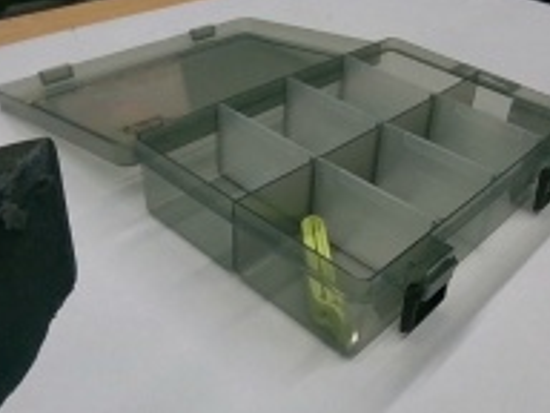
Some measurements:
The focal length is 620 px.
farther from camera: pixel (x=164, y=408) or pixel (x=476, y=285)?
pixel (x=476, y=285)

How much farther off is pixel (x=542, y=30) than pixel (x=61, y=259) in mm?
about 465 mm

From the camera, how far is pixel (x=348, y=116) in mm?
about 310 mm

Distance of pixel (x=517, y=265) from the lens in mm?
about 279 mm

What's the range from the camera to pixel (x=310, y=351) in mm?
about 235 mm

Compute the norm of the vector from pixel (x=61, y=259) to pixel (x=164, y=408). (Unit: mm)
about 140 mm

